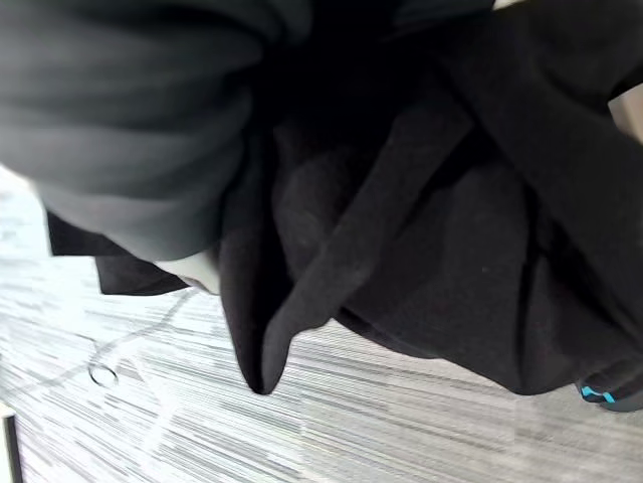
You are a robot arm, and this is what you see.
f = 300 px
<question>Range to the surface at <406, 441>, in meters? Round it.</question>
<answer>Estimated at 0.64 meters.</answer>
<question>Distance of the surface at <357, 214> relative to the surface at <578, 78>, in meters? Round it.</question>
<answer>0.08 meters or so.</answer>
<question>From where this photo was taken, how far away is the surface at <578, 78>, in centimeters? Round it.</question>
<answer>The surface at <578, 78> sits about 9 centimeters away.</answer>
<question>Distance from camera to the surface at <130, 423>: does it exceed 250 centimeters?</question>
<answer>nope</answer>
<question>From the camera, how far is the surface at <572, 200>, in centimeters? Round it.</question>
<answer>The depth is 8 centimeters.</answer>
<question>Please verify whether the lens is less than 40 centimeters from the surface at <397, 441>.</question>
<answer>nope</answer>
